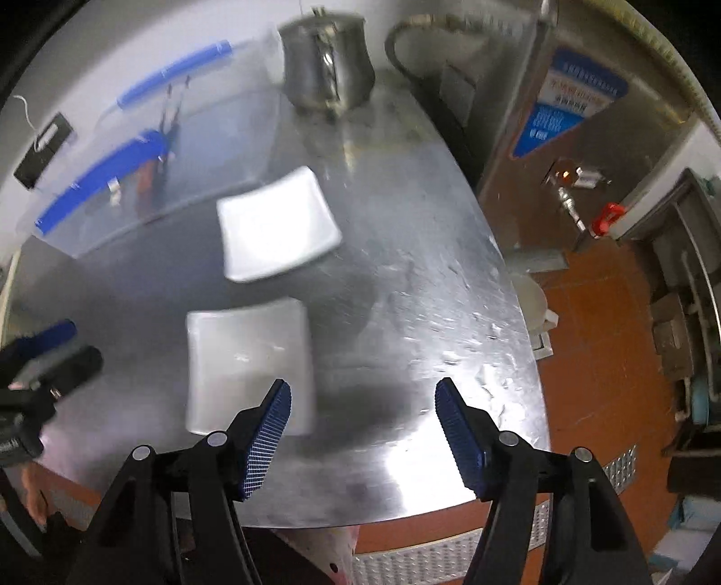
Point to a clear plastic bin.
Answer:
(216, 149)

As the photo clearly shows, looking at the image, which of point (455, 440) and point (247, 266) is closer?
point (455, 440)

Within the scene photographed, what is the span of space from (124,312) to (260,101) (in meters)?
0.356

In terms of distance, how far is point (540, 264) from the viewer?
1.762 feet

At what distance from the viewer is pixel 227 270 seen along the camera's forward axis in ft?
0.751

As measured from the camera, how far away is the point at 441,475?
0.165m

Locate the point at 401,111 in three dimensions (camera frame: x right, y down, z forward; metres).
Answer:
(0.054, -0.249, 0.293)

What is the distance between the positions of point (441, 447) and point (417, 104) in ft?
1.304

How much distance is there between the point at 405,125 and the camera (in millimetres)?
283

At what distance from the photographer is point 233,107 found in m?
0.324

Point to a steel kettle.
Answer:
(327, 61)

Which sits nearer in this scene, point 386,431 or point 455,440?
point 455,440

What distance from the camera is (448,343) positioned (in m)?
0.199

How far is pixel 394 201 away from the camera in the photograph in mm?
244

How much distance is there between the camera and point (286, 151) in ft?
0.908

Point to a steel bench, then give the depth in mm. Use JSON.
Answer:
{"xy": [406, 252], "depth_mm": 225}

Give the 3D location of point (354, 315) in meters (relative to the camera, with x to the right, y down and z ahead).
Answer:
(-0.004, 0.009, 0.210)

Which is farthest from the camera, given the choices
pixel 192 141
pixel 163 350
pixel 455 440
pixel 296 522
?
pixel 192 141

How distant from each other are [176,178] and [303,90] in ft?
0.660
